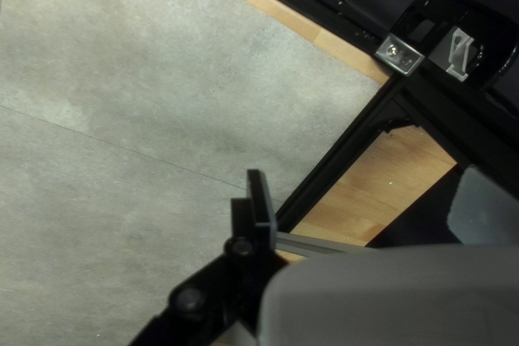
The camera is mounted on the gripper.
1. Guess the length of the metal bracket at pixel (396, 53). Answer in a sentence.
It comes to about 3.6 centimetres.
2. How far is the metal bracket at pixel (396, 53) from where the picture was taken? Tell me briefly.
Looks like 29.2 centimetres.
